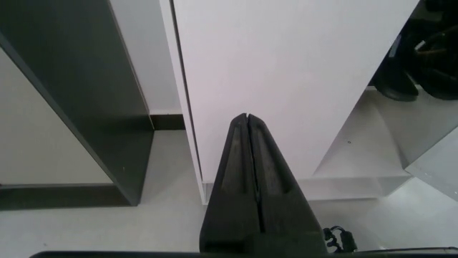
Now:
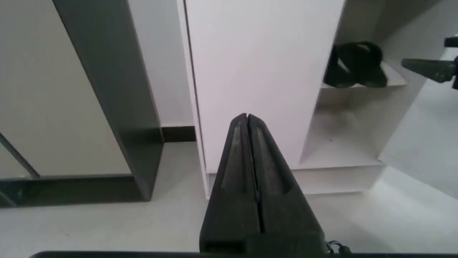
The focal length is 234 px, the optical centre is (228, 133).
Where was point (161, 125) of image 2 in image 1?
[150, 112]
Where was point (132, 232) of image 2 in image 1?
[119, 241]
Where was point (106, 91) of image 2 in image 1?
[66, 94]
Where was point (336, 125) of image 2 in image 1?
[357, 123]
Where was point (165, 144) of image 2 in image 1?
[156, 133]
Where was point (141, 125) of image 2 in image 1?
[123, 120]
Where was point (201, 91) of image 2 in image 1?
[196, 100]
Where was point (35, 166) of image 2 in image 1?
out of view
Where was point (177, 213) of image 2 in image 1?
[170, 220]
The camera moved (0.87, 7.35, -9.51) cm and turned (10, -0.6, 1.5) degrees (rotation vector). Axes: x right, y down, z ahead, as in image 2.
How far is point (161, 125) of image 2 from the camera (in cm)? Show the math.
Match in image 1: (150, 112)
Lens distortion: small
Corrected for the turn = (150, 112) rotated by (-10, 0.6, -1.5) degrees = (153, 155)
Disparity in y = 155 − 125 = 30 px
Pixels from centre = 155 − 133 = 22 px
Depth = (focal length × move down − pixels from centre × move ahead) ÷ disparity = (234 × 7.35 − 22 × (-9.51)) ÷ 30 = (1719.9 − (-209.22)) ÷ 30 = 1929.12 ÷ 30 = 64.3 cm
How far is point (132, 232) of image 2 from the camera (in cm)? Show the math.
Match in image 1: (119, 241)
Lens distortion: small
Corrected for the turn = (119, 241) rotated by (-10, 0.6, -1.5) degrees = (114, 298)
Disparity in y = 298 − 232 = 66 px
Pixels from centre = 298 − 133 = 165 px
Depth = (focal length × move down − pixels from centre × move ahead) ÷ disparity = (234 × 7.35 − 165 × (-9.51)) ÷ 66 = (1719.9 − (-1569.15)) ÷ 66 = 3289.05 ÷ 66 = 49.8 cm
